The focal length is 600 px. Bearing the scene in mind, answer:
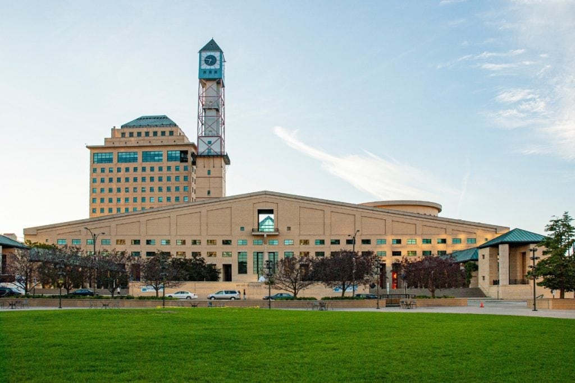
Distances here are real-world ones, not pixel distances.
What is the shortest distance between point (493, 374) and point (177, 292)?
2305 inches

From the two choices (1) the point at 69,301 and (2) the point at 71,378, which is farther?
(1) the point at 69,301

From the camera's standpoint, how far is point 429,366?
17.2 meters

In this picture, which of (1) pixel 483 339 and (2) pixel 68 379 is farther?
(1) pixel 483 339

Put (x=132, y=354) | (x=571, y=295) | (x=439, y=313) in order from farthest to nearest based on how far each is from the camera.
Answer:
(x=571, y=295), (x=439, y=313), (x=132, y=354)

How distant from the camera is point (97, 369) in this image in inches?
630

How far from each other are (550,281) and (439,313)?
16.2 metres

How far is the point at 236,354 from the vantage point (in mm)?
18625

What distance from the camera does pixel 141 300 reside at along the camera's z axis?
49656 mm

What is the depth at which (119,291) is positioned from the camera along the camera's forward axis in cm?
7400

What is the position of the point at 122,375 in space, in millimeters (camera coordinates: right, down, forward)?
(-4244, 4727, 15461)

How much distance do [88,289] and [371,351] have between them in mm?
67352

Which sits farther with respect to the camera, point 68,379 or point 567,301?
point 567,301

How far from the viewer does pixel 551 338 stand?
22.4 meters

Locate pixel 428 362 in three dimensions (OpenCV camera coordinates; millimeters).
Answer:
(4139, 5020, 17656)

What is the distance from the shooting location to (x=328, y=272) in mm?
67000

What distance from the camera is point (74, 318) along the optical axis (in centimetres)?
2912

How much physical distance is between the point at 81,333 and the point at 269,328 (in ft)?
24.6

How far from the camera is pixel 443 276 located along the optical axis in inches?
2685

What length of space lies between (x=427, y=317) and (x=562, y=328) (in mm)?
7894

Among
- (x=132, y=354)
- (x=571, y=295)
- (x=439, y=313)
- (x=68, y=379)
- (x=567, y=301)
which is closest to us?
(x=68, y=379)

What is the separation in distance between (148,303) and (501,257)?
4975 centimetres

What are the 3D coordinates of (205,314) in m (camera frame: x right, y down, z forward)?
(-4.40, 6.65, 32.41)
